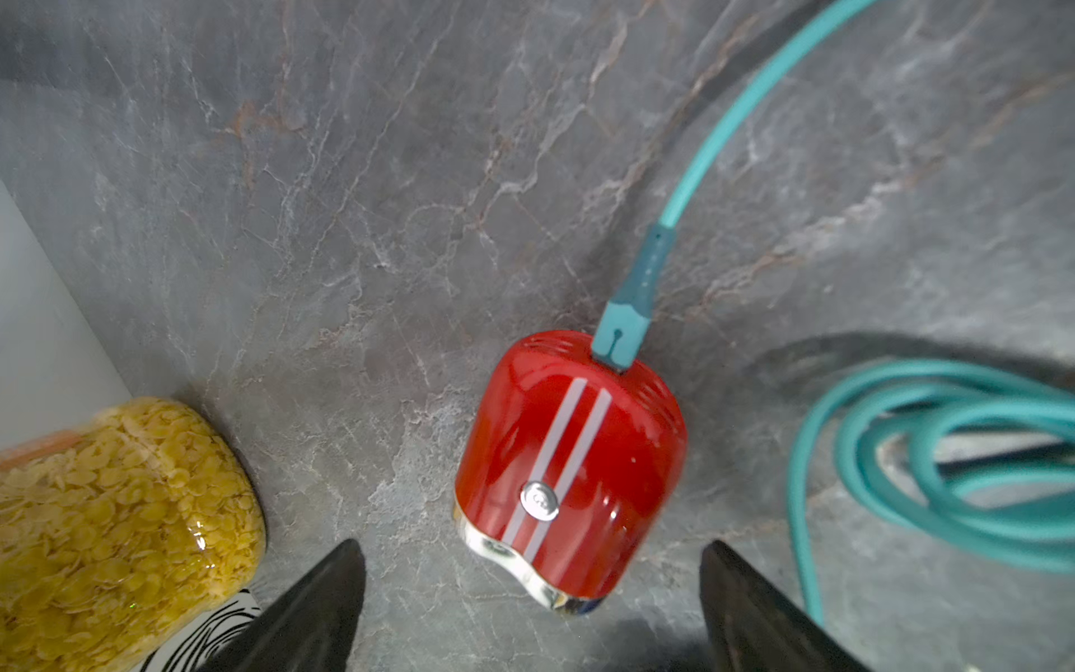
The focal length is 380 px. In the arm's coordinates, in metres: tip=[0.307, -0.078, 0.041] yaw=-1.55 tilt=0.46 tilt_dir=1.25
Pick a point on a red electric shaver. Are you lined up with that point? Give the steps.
Red electric shaver: pixel (566, 472)
Spot straight below the gripper: (538, 544)
Gap right in the image ≈ 0.006 m
Gap up in the image ≈ 0.022 m
Image right, in the arm's axes = (cos(yaw), sin(yaw)) = (cos(-1.55), sin(-1.55)) = (0.021, -1.000)
Image up, in the arm's axes = (-sin(yaw), cos(yaw)) = (1.000, 0.021)
Move = gap right × image right + gap up × image up = 0.006 × (0.021, -1.000) + 0.022 × (1.000, 0.021) = (0.022, -0.006) m
New position = tip + move = (0.307, -0.078) + (0.022, -0.006) = (0.329, -0.084) m
Length of the move = √(0.022² + (-0.006)²) = 0.023 m
Lined up (within 0.02 m)? 0.023 ≥ 0.02, so no
